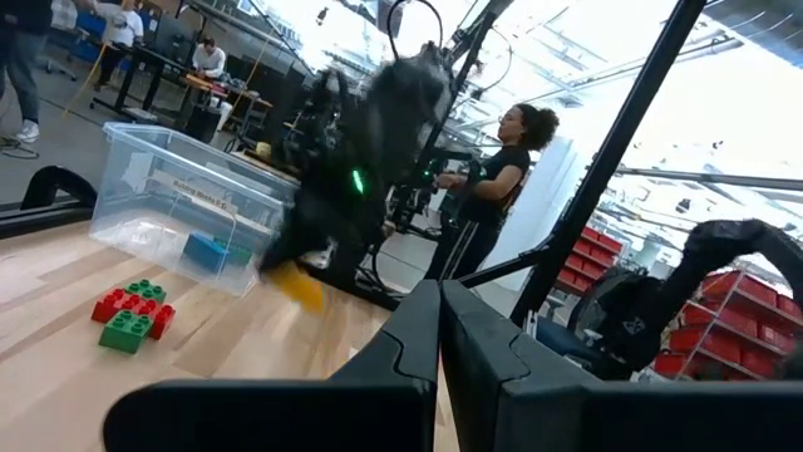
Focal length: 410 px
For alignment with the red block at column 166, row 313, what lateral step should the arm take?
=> 25.6 cm left
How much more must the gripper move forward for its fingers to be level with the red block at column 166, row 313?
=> 26.5 cm
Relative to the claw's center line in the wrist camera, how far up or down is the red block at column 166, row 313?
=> 16.8 cm down
